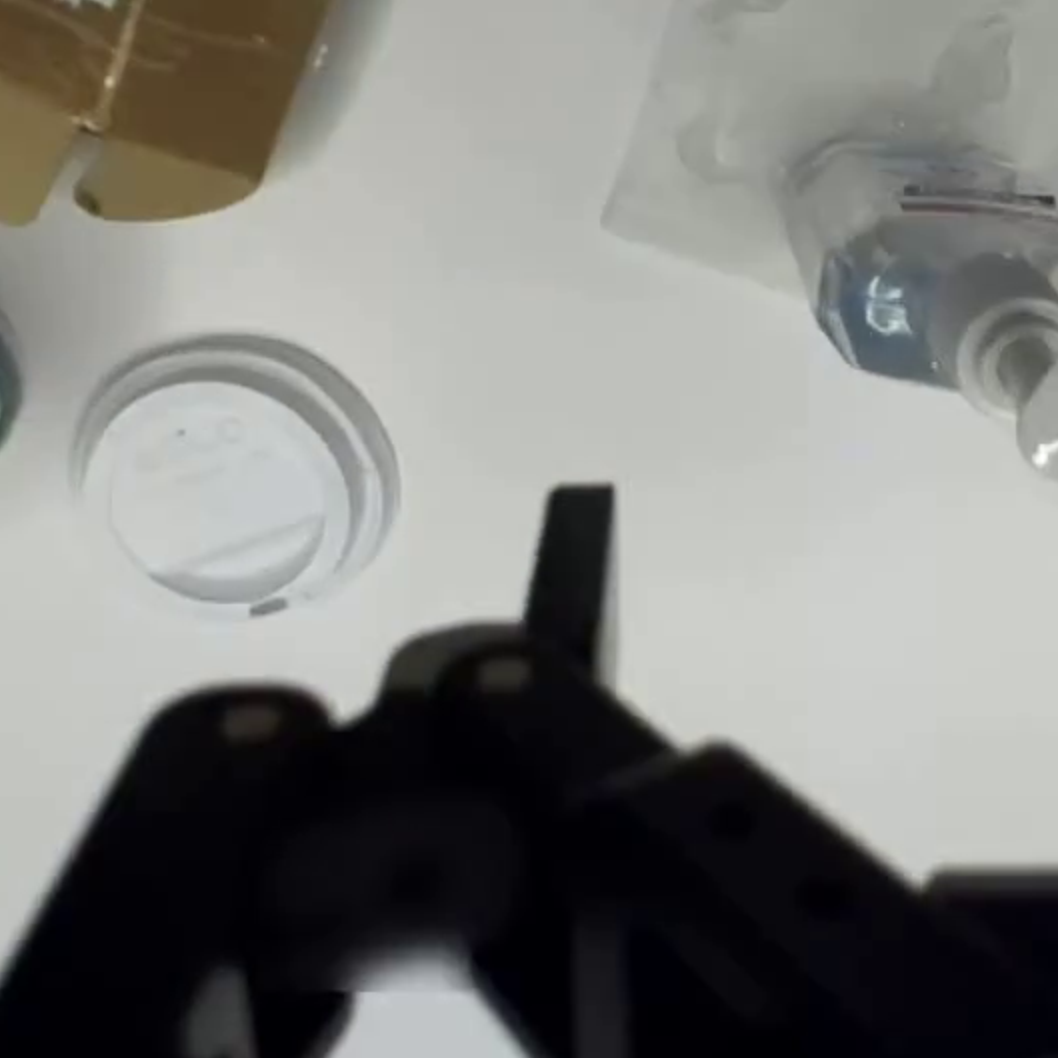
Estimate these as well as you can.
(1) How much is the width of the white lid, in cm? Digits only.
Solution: 8.1
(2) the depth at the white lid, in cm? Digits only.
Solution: 41.2
